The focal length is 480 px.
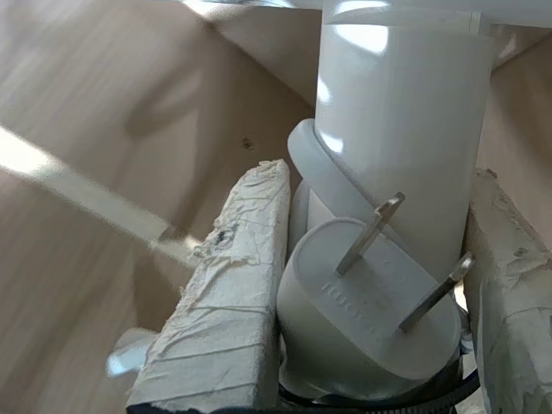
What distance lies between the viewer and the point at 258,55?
25.2 centimetres

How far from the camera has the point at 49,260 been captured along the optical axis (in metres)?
0.17

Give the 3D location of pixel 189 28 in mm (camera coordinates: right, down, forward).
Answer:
(-41, -86, 235)

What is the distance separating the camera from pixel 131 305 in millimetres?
179

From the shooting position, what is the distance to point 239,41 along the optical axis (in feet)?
0.81

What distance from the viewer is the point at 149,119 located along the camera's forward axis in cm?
19.9

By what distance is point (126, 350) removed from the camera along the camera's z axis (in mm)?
169

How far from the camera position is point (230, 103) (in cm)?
23.2

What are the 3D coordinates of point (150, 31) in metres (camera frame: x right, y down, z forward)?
(-0.055, -0.078, 0.220)

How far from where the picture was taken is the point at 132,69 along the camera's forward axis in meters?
0.20

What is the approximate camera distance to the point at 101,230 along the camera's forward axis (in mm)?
183

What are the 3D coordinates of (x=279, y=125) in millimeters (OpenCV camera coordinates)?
(3, -41, 245)
